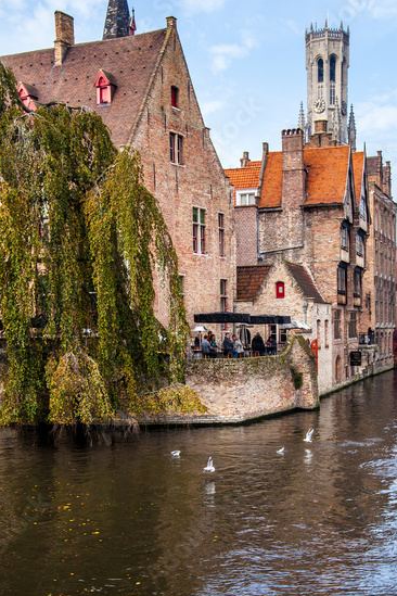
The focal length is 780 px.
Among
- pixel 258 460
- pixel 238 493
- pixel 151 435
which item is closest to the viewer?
pixel 238 493

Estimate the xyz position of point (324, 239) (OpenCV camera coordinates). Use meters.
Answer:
(6.60, -3.03, 41.12)

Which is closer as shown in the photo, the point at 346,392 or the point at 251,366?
the point at 251,366

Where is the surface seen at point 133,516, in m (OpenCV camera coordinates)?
(-1.23, 4.13, 14.66)

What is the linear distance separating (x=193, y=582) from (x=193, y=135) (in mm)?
26098

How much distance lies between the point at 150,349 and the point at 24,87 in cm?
1608

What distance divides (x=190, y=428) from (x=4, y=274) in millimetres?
8463

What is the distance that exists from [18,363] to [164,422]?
6380 mm

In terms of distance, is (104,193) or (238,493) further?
(104,193)

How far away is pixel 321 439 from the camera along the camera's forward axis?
23762mm

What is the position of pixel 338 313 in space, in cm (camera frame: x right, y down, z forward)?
(762, 82, 4232)

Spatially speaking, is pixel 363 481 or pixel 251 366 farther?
pixel 251 366

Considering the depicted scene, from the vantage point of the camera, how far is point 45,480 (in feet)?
59.6

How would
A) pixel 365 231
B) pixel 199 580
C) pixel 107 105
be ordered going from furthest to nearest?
pixel 365 231, pixel 107 105, pixel 199 580

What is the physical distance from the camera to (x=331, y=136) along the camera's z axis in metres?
48.9

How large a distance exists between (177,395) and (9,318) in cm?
610

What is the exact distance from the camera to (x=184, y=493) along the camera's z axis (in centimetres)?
1644

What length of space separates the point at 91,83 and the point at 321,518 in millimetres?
24750

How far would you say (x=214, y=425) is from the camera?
26.6 metres

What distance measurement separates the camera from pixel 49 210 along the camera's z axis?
876 inches

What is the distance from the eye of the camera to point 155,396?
80.1 feet

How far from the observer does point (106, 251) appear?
22.1 meters

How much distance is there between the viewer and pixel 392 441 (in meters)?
23.2
